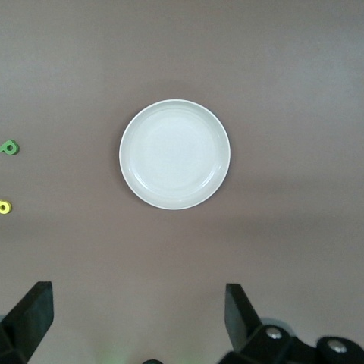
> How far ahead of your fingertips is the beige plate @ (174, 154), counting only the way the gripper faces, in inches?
15.3 in
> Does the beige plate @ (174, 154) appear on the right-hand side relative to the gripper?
yes
